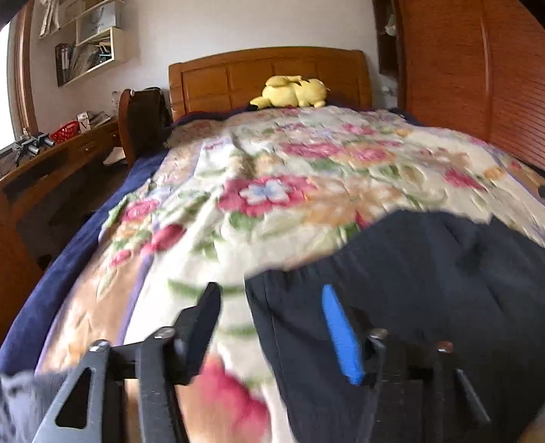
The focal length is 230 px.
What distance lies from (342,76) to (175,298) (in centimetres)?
168.9

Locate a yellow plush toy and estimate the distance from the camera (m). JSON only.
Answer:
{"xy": [291, 93], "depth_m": 1.190}

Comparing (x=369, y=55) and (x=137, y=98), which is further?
(x=369, y=55)

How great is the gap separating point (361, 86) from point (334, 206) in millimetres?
1480

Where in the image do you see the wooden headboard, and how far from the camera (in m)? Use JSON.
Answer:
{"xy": [246, 76], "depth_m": 1.321}

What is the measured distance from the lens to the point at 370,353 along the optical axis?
6.4 centimetres

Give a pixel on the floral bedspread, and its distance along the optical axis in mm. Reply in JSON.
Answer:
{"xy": [278, 187], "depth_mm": 485}

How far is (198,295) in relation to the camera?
260mm

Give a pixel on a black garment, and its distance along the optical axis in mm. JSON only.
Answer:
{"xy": [431, 286], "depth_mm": 196}

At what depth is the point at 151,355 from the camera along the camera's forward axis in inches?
2.27

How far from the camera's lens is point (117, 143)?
1221 mm

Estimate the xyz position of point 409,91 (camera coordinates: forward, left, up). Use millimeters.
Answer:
(1114, -843, 814)

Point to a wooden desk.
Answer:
(30,180)

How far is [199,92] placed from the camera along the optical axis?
52.02 inches

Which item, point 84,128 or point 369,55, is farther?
point 369,55

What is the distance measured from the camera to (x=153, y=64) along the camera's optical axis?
122.4 centimetres

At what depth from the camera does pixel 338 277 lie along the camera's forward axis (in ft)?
0.745

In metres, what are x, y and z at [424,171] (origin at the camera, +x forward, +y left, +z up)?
(0.503, -0.388, 0.132)

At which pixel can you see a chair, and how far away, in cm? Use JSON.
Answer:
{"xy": [141, 119], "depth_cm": 86.7}

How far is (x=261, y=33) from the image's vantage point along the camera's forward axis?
123.1cm

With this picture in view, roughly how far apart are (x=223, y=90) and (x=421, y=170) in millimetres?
1296

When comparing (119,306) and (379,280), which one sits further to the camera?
(119,306)

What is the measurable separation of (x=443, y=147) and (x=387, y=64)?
44.33 inches
